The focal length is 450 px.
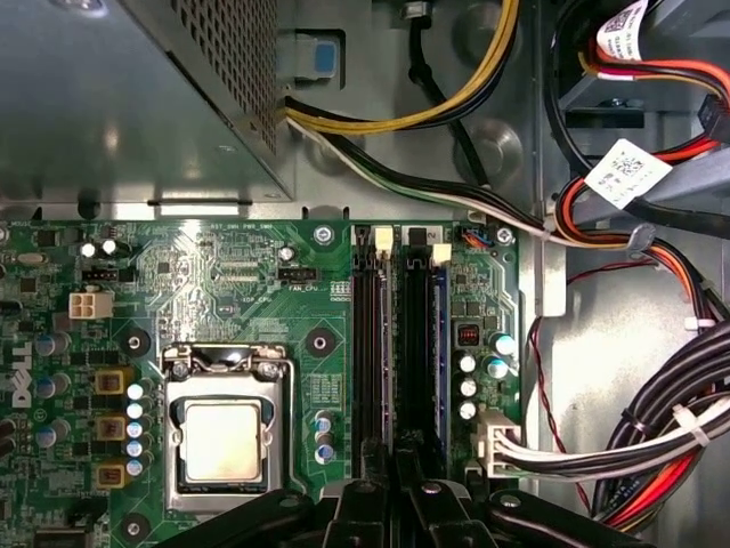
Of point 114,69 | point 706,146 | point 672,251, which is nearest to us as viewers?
point 114,69

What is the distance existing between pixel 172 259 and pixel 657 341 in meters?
0.213

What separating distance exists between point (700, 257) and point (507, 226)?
0.086 metres

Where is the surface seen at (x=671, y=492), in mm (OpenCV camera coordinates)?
(90, 62, 131)

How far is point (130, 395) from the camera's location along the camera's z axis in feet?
0.574

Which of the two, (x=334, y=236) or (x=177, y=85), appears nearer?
(x=177, y=85)

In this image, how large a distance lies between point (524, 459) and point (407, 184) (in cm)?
10.8

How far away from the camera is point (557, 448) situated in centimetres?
19.3

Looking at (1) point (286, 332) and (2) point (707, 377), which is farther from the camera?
(1) point (286, 332)

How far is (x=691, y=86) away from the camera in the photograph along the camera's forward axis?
0.538ft

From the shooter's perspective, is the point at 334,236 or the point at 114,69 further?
the point at 334,236

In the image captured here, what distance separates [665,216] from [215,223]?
156 mm

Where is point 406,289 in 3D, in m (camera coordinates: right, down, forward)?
(0.017, 0.004, 0.174)

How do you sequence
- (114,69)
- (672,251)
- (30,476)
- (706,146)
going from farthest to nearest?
(30,476) > (672,251) > (706,146) > (114,69)

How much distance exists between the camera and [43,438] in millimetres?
174

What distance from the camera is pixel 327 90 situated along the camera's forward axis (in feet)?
0.642

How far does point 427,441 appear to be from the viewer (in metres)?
0.168

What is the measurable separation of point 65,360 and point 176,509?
0.076 m

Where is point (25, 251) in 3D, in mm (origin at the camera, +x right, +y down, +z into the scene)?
(-139, -12, 184)

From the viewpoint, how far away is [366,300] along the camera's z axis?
177 mm

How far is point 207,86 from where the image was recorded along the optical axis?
0.085 m

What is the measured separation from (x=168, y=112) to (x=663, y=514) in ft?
0.814

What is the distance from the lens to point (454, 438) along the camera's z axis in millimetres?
175
